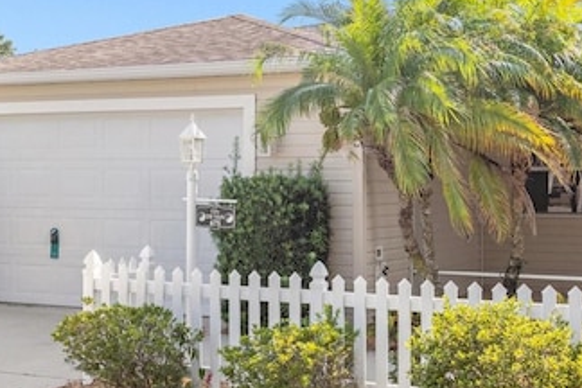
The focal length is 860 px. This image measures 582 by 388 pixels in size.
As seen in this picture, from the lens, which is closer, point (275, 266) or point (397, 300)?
point (397, 300)

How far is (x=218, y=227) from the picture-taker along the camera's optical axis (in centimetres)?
718

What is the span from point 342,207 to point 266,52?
1.92 metres

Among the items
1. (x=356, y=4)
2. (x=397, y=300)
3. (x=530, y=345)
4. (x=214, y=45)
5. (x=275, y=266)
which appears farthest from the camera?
(x=214, y=45)

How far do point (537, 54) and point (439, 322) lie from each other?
3502mm

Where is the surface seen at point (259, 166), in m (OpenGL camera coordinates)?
(-0.34, 0.30, -9.29)

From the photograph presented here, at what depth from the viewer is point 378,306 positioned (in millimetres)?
5474

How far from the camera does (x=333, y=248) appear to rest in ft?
29.8

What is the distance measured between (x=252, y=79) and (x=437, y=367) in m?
5.12

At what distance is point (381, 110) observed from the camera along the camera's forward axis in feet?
21.1

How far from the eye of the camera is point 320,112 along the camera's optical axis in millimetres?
7449

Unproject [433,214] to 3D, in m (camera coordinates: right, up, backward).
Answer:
(1.85, -0.27, -11.09)

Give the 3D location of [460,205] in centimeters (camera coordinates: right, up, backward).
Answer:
(139, -9, -700)

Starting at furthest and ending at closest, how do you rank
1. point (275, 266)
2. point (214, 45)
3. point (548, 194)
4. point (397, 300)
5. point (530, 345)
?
point (548, 194) → point (214, 45) → point (275, 266) → point (397, 300) → point (530, 345)

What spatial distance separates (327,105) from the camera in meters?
7.30

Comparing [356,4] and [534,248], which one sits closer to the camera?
[356,4]

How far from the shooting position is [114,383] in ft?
18.8

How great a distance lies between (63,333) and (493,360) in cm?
287

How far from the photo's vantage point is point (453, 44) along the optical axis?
6.75 meters

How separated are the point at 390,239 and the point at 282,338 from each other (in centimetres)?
463

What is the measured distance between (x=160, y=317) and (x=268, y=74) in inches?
157

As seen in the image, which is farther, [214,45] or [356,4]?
[214,45]

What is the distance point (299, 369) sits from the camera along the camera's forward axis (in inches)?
196
